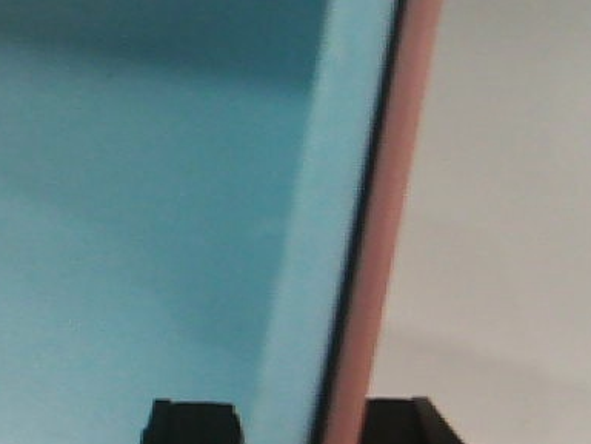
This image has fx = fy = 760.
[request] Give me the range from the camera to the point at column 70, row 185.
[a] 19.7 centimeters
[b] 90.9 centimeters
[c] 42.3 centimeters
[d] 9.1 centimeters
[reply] [a] 19.7 centimeters
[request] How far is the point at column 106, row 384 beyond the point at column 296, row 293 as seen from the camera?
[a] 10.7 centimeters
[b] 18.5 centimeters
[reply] [a] 10.7 centimeters
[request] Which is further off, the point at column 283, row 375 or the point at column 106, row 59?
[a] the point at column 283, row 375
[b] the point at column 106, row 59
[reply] [b] the point at column 106, row 59
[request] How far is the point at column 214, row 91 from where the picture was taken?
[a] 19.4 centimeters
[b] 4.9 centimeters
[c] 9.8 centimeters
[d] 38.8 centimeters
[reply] [a] 19.4 centimeters
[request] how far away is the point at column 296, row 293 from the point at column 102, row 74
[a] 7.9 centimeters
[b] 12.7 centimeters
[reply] [b] 12.7 centimeters
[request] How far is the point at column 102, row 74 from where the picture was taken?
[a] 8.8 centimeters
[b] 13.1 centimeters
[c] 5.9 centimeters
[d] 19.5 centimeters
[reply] [d] 19.5 centimeters
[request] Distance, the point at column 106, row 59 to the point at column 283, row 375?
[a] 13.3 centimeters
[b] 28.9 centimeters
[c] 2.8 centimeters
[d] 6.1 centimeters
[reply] [a] 13.3 centimeters
